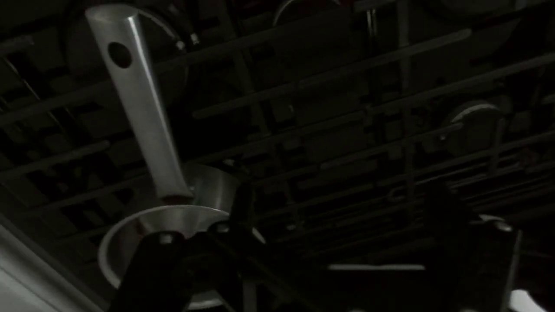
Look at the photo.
### Guess how far the spot at pixel column 79, row 122 is from the lens. (Unit: cm)
34.3

### Compute the depth of the spot at pixel column 304, row 244 in camera coordinates. (Unit: cm)
44.2

### Is the spot at pixel column 117, row 58 at a shallower depth than the spot at pixel column 443, row 27? Reply YES or NO.
YES

### Checking: how far is the spot at pixel column 498, row 197 from my camera right now? (Unit: cm)
47.6

### hey which is further back, the spot at pixel column 414, row 221 or the spot at pixel column 16, row 203
spot at pixel column 414, row 221

